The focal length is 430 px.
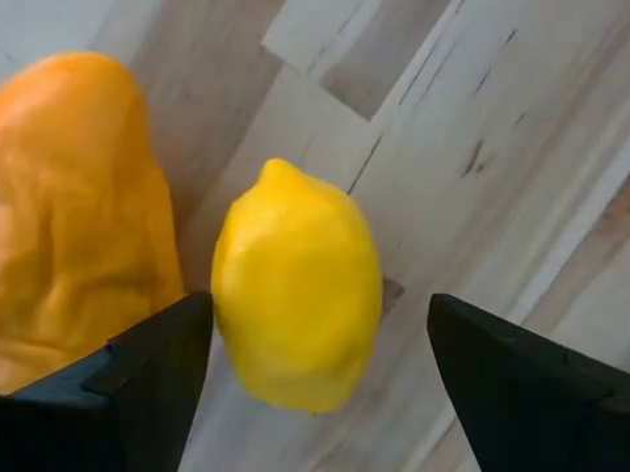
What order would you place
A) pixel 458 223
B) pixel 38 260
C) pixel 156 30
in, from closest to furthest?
pixel 38 260 < pixel 156 30 < pixel 458 223

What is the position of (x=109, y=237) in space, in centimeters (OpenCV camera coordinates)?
(-4.7, 0.0, 9.5)

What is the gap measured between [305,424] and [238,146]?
0.10 m

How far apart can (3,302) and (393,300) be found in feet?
0.38

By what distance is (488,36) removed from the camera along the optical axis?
14.3cm

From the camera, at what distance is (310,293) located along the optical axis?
0.10 m

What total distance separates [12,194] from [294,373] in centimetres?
7.4

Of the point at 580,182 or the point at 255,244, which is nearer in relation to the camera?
the point at 255,244

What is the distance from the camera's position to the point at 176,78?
13.2 cm

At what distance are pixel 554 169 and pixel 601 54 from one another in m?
0.04

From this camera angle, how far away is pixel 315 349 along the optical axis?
4.01 inches

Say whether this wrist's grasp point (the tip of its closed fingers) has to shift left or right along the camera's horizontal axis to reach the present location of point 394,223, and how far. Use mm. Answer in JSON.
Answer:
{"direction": "right", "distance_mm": 23}

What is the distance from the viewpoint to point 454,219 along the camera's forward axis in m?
0.15

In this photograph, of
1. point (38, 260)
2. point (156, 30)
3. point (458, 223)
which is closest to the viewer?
point (38, 260)

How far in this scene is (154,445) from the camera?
70mm

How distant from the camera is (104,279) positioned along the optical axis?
9.4cm

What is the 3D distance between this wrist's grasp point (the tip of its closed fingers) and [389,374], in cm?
5.8

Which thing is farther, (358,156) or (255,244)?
(358,156)

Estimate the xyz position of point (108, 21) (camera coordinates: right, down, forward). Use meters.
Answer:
(-0.064, -0.066, 0.127)

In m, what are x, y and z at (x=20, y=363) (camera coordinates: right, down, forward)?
(-0.067, 0.029, 0.092)

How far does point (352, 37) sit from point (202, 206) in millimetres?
73

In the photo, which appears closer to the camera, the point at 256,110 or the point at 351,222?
the point at 351,222

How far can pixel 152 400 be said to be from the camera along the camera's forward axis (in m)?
0.07

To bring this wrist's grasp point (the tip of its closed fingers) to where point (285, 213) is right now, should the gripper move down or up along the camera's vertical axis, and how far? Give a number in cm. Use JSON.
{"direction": "up", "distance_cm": 2.5}

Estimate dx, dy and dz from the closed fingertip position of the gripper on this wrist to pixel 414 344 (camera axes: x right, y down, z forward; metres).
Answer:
(0.032, 0.019, 0.044)

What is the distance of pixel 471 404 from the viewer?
89 mm

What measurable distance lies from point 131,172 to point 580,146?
0.482 ft
